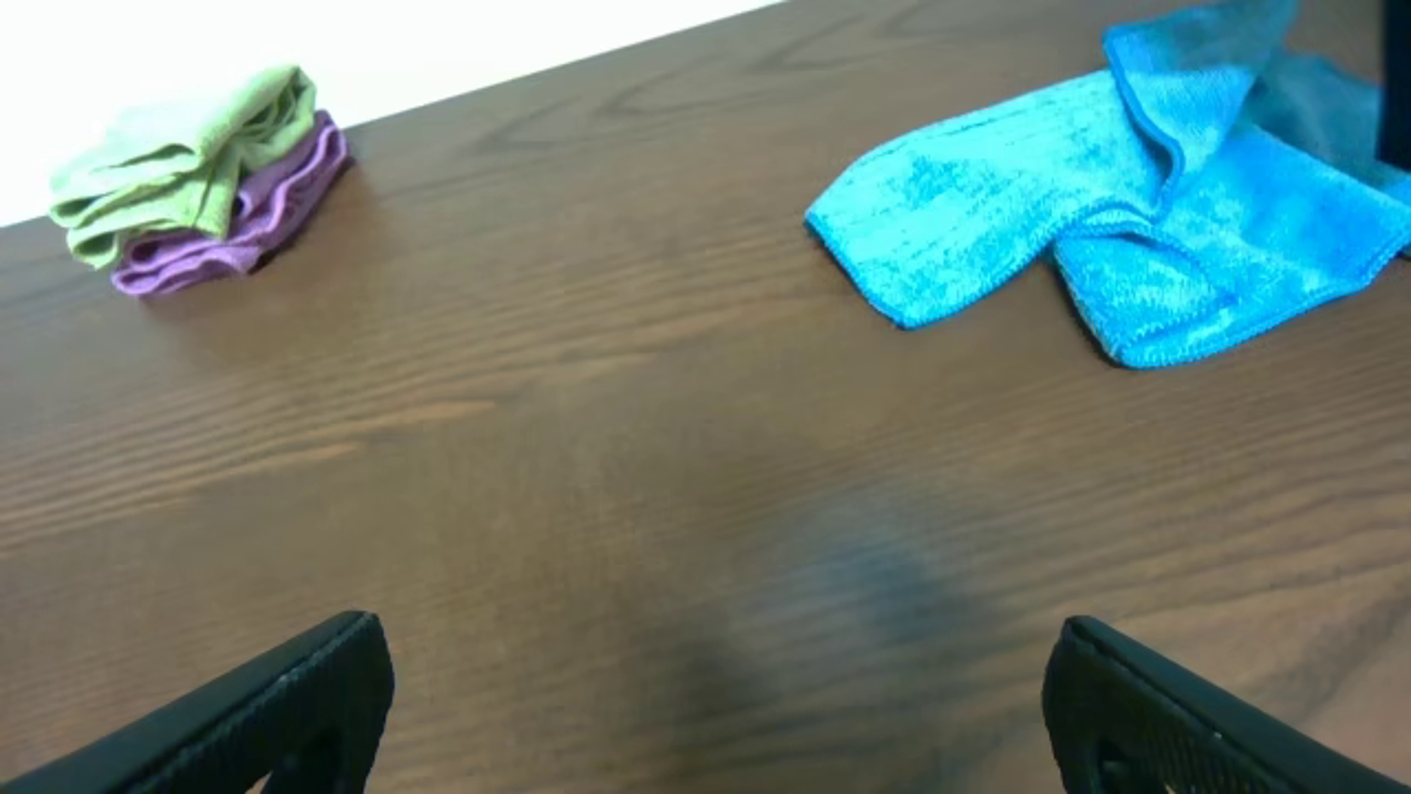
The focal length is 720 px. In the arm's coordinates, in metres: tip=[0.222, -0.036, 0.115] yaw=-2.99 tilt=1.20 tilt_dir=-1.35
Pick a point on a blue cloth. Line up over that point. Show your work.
Blue cloth: pixel (1182, 166)
Spot straight below the gripper: below the image
Error right in the image ≈ 0.190 m
Error up in the image ≈ 0.243 m
Image right, in the arm's axes = (cos(yaw), sin(yaw)) = (cos(-2.99), sin(-2.99)) = (-0.989, -0.151)
Image up, in the arm's axes = (-sin(yaw), cos(yaw)) = (0.151, -0.989)
Move = error right · image right + error up · image up = 0.190 · (-0.989, -0.151) + 0.243 · (0.151, -0.989) = (-0.151, -0.269) m
Goal = tip + move = (0.222, -0.036) + (-0.151, -0.269) = (0.071, -0.305) m
Distance to move = √((-0.151)² + (-0.269)²) = 0.308 m
Lined up already (within 0.02 m)? 0.308 ≥ 0.02, so no
